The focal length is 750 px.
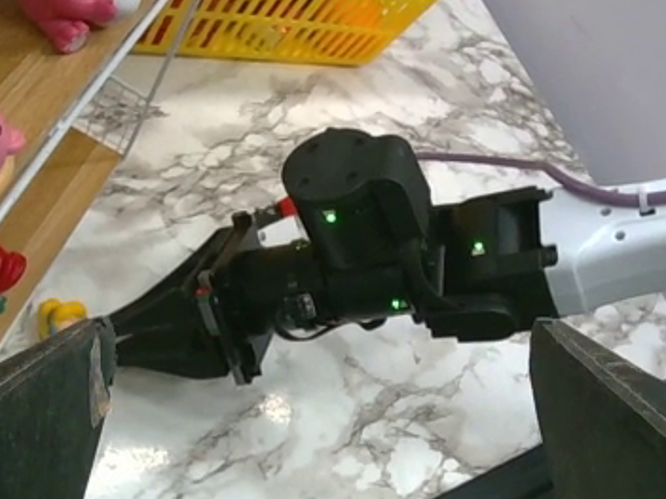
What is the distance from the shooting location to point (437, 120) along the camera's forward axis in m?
0.84

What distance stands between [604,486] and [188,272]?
0.41 meters

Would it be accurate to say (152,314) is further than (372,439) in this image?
No

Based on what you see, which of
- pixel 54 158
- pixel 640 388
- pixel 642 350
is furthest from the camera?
pixel 642 350

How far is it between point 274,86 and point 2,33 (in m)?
0.46

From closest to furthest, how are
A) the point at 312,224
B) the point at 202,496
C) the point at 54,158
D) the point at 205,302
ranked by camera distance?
the point at 312,224 < the point at 205,302 < the point at 202,496 < the point at 54,158

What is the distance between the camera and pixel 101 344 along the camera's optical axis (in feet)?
0.48

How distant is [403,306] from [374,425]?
0.18 meters

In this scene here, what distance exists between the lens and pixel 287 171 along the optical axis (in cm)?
40.8

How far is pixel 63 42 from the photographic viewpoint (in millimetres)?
285

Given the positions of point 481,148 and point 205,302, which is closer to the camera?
point 205,302

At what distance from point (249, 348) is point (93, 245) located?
15.5 cm

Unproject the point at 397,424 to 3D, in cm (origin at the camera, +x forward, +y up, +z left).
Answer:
(59.8, -14.0, -5.2)

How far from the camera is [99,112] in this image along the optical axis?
60.6cm

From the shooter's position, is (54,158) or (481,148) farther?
(481,148)

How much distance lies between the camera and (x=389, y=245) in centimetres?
41.5

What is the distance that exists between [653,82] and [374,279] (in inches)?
25.46

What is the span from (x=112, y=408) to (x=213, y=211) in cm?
18.9

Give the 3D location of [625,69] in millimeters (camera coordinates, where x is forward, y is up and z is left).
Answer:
(939, 231, -375)

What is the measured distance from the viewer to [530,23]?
103.8cm

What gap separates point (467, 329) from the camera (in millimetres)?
426

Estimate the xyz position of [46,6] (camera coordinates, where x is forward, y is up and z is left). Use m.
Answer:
(0.280, 0.091, 0.108)

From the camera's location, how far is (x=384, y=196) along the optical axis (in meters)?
0.39
